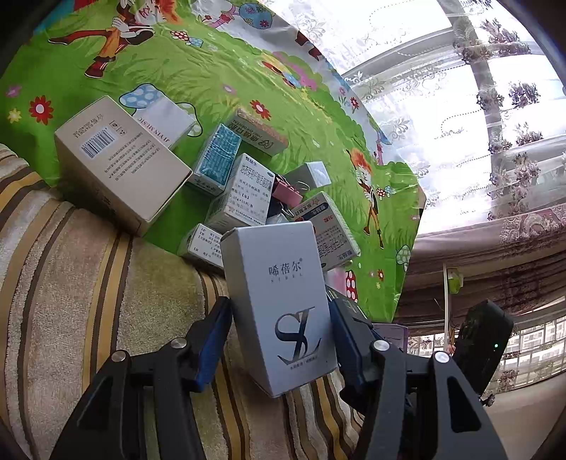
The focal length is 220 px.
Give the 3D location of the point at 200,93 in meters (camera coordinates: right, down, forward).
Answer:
(-0.095, -0.183, 0.206)

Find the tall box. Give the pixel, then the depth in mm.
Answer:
(279,311), 94 mm

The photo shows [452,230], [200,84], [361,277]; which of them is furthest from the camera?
[452,230]

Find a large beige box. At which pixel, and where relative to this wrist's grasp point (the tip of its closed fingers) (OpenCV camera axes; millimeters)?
(120, 166), offset (-94, -81, -33)

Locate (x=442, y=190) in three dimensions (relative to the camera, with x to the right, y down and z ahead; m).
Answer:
(0.784, -0.259, 0.811)

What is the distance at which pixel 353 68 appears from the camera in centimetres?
50.4

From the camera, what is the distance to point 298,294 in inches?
3.90

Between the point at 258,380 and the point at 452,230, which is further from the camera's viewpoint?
the point at 452,230

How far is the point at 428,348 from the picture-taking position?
56.47 inches

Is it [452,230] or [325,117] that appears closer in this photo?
[325,117]

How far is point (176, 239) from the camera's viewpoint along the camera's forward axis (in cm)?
16.7

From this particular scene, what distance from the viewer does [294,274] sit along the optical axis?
100mm

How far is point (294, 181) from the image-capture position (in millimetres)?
263

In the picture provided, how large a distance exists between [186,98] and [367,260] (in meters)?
0.399

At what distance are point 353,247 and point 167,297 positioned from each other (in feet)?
0.497

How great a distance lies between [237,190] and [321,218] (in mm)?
78

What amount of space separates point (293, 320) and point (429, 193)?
1.083 m

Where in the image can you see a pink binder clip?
[286,189]

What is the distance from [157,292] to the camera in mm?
104

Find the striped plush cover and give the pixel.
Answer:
(88, 283)

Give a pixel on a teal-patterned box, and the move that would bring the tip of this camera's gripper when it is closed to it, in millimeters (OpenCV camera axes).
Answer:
(217, 159), offset (-53, -110, 45)

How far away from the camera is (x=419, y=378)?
59 millimetres
